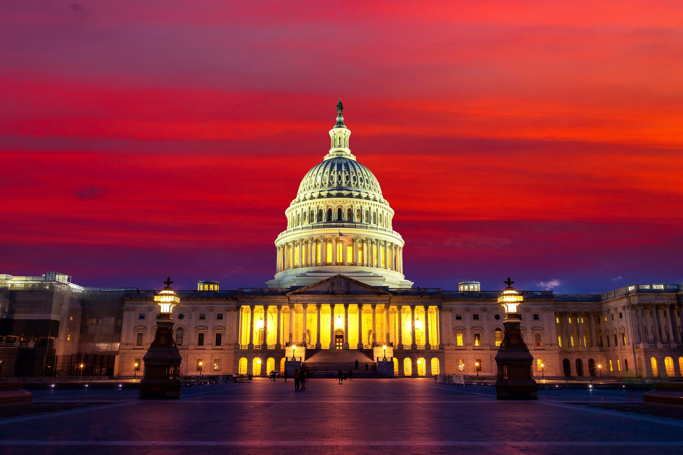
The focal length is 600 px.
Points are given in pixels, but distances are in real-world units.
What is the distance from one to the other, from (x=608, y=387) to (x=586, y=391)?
5.25 meters

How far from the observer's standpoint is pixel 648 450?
613 inches

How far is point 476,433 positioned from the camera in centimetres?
1897

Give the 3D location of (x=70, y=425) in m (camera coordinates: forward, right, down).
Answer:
(20.91, -9.50, 6.94)

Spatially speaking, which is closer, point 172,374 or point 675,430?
point 675,430

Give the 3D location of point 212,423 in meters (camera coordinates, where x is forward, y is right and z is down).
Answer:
(21.78, -4.70, 7.16)

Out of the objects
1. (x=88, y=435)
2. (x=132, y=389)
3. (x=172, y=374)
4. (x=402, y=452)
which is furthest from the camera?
(x=132, y=389)

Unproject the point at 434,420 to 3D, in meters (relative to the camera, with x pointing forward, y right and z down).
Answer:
(22.92, 3.56, 7.43)

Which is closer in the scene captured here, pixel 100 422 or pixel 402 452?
pixel 402 452

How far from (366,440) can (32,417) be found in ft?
46.6

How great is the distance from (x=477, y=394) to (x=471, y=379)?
93.1 ft

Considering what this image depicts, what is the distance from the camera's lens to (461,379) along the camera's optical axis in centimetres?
5862

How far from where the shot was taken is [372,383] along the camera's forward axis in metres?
62.7

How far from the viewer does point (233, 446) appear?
16219 mm

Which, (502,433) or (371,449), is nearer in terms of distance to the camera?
(371,449)

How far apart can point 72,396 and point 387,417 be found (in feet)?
80.8

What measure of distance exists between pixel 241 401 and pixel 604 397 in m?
23.6

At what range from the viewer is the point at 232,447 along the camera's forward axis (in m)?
16.0

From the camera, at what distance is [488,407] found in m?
29.1

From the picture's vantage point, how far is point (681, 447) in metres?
15.9

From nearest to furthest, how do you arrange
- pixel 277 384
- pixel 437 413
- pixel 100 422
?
pixel 100 422 → pixel 437 413 → pixel 277 384

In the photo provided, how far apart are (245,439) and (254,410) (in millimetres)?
9988

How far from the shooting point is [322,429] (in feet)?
65.5
